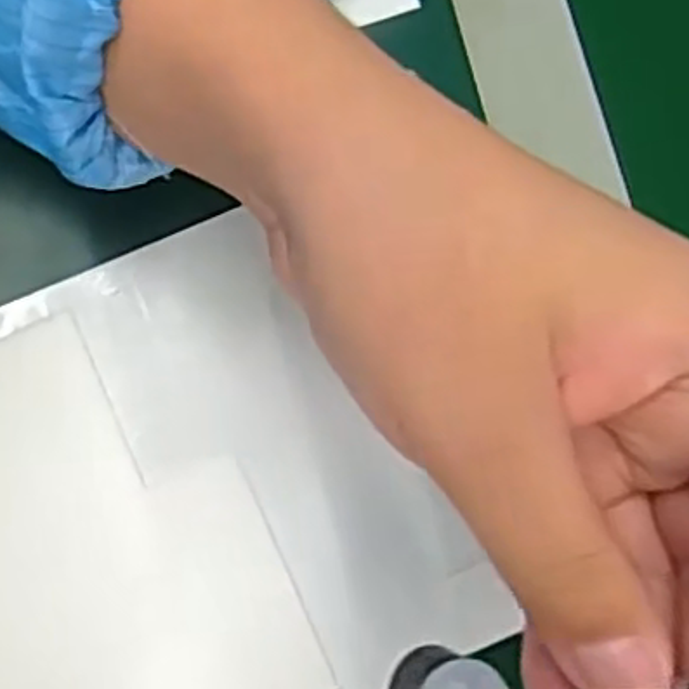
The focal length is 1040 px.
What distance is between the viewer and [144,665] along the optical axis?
322 mm

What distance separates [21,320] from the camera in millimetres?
319

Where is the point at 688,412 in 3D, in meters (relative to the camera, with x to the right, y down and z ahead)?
(0.059, 0.011, 0.201)

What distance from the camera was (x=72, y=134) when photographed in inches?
9.31

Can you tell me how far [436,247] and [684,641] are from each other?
9.1 centimetres

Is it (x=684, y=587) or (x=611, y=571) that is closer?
(x=611, y=571)

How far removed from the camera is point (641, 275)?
0.667ft

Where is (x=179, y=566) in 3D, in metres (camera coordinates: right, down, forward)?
(-0.051, 0.067, 0.327)

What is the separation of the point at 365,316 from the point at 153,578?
159 mm

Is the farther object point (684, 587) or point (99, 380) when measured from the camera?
point (99, 380)

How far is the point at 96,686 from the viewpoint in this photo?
318 mm

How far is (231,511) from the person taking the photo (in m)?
0.33

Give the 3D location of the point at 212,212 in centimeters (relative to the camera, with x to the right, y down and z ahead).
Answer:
(-4.3, -4.3, 33.7)

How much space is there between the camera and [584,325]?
0.663 ft

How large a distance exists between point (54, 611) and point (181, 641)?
0.128 feet

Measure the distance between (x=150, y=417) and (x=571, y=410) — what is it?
0.15 metres

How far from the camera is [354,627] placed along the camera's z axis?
0.34 m

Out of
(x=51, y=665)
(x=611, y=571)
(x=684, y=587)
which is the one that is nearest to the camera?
(x=611, y=571)

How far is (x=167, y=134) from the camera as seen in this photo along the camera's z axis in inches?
9.37

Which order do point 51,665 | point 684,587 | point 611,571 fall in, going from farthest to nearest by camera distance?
point 51,665 > point 684,587 > point 611,571

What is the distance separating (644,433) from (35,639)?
0.20 metres

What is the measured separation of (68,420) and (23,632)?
0.206 ft
